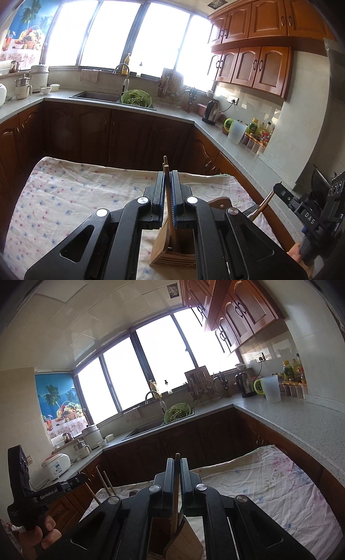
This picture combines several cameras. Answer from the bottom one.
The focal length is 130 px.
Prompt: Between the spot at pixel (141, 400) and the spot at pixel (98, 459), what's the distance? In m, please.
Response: about 1.07 m

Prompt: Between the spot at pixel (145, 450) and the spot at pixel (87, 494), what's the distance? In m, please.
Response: about 0.75 m

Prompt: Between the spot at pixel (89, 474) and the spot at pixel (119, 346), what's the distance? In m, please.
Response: about 1.90 m

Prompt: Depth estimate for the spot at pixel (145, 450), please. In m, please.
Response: about 1.27 m

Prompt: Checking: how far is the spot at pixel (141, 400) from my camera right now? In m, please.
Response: about 1.93 m

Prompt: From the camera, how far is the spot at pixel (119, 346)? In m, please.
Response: about 1.71 m

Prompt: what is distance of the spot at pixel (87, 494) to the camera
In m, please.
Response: about 0.93 m

